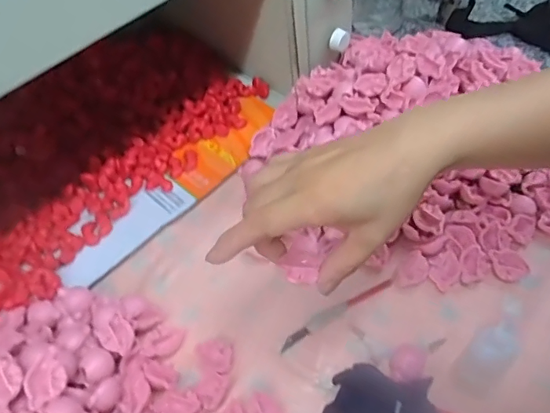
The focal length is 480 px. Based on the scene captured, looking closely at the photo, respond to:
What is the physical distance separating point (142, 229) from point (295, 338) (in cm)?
20.3

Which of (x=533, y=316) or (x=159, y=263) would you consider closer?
(x=533, y=316)

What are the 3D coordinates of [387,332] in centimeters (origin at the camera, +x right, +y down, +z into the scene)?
(9.9, 11.0, 42.0)

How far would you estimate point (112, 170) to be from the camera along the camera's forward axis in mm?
531

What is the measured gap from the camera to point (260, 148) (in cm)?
54.7

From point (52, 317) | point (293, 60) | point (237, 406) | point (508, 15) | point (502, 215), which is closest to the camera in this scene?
point (237, 406)

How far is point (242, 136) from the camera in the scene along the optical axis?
1.907 feet

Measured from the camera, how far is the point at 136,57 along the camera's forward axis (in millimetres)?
617

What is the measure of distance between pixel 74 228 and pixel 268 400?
274 millimetres

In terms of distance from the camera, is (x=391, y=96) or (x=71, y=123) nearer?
(x=391, y=96)

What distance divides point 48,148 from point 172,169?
0.151m

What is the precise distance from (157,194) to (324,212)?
29.6cm

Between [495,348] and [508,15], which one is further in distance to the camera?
[508,15]

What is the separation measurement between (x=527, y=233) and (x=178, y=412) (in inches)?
14.28

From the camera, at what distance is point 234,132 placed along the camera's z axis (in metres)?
0.579

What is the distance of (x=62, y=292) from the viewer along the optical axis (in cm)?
44.1

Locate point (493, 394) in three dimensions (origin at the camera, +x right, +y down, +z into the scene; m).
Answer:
(0.177, 0.153, 0.389)

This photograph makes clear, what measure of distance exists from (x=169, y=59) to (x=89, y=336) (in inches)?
14.93

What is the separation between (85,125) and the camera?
58.4cm

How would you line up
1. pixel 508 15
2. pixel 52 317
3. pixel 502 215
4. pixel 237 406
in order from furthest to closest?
pixel 508 15 → pixel 502 215 → pixel 52 317 → pixel 237 406

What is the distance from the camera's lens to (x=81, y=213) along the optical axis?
521mm

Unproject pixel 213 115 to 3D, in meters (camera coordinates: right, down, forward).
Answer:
(-0.075, -0.110, 0.581)

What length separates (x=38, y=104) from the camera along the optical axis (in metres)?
0.589
